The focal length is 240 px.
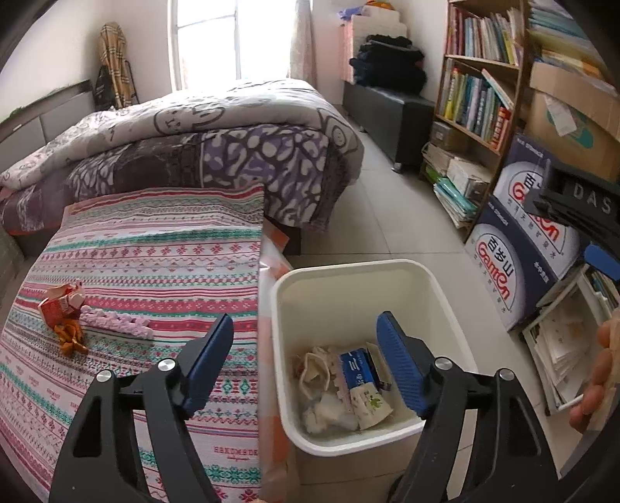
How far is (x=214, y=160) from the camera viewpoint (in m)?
0.453

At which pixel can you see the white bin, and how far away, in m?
[350,267], 0.310 m

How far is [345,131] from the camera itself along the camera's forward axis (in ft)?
1.756

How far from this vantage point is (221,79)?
1.869 m

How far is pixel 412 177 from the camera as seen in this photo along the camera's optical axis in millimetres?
1088

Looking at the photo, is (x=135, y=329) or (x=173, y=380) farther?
(x=135, y=329)

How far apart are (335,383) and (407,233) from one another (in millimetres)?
587

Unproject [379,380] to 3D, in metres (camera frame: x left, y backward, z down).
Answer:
(-0.145, -0.409, 0.244)

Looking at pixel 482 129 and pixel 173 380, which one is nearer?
pixel 173 380

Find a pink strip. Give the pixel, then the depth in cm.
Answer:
(116,323), 22.2 cm

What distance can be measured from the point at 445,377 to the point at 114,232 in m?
0.500

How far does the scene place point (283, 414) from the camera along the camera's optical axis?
0.182 m

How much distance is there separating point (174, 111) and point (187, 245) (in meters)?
0.416

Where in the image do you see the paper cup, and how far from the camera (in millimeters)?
(367, 402), 346 millimeters

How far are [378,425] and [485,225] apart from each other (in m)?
0.664

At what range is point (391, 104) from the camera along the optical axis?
37.60 inches

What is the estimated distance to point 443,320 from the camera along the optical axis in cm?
26.5

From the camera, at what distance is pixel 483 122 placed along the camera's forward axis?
0.580 metres

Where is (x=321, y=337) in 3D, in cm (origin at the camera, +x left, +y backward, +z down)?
(-2.9, -41.8, 14.7)

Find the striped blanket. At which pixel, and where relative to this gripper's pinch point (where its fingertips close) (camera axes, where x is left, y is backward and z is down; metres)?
(155,248), offset (0.235, -0.192, -0.048)

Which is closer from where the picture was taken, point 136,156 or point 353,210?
point 136,156
